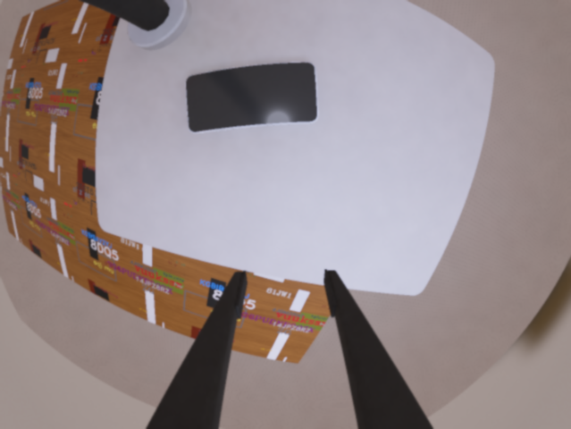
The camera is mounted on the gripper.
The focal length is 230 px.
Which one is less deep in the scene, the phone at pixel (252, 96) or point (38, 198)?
phone at pixel (252, 96)
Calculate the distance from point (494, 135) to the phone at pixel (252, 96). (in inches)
66.8
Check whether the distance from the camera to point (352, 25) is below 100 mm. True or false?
False
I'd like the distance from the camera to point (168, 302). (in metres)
0.351
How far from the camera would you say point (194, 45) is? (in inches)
8.4
